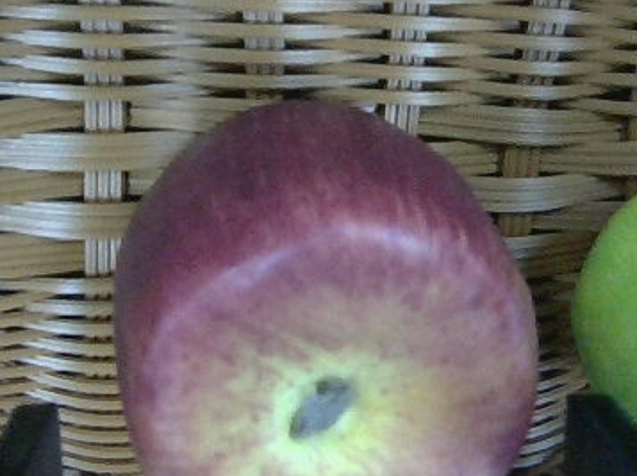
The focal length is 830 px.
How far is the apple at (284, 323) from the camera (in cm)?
13.7
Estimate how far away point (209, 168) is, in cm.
14.7
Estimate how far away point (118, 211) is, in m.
0.184
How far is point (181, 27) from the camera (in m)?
0.175
